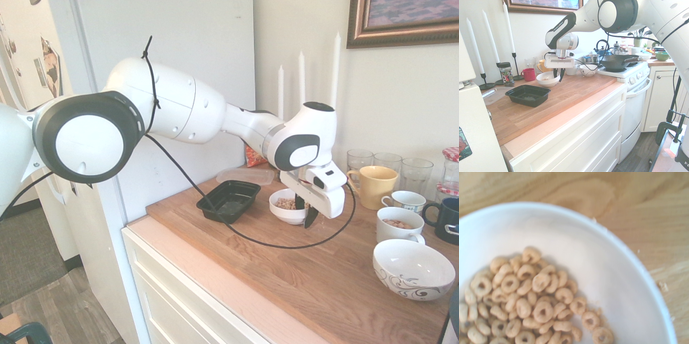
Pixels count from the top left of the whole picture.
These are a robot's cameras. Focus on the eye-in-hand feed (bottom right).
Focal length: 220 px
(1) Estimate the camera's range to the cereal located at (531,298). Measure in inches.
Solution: 6.6 inches
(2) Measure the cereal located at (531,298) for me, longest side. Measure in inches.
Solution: 0.4 inches
